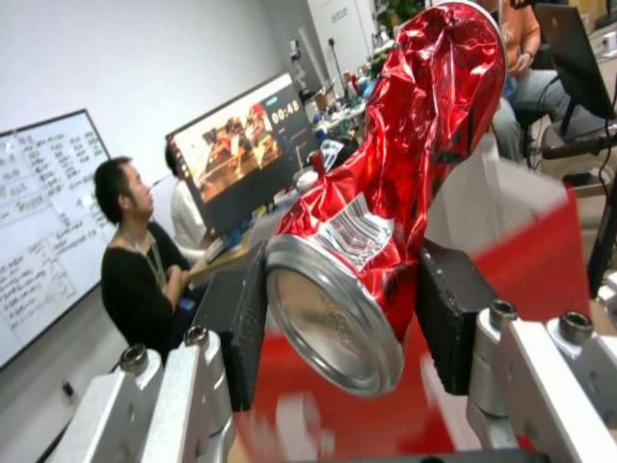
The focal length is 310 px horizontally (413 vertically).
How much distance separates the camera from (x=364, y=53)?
503.1 cm

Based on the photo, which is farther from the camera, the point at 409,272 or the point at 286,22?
the point at 286,22

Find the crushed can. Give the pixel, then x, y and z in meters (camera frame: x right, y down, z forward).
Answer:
(393, 187), at (0.028, -0.012, 0.103)

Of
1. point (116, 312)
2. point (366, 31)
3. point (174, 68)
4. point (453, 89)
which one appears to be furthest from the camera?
point (366, 31)

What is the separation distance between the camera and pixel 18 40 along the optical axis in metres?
2.169

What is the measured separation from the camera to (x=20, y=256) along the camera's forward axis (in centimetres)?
186.8

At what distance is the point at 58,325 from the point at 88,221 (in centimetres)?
57.2

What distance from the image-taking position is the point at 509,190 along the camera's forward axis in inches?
11.35

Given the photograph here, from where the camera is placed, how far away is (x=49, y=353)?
6.824 ft

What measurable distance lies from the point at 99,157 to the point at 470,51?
9.551 ft

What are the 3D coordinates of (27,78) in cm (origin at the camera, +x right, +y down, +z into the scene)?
(-195.2, -82.0, 217.0)

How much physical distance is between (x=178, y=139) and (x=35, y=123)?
5.220ft

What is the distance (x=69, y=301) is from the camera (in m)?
2.063

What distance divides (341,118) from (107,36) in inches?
87.89

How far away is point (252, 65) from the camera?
16.277 ft

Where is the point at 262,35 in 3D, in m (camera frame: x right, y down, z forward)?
(-0.781, -2.617, 5.472)

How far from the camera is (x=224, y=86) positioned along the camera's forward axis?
4202 millimetres

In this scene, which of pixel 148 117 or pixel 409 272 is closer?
pixel 409 272
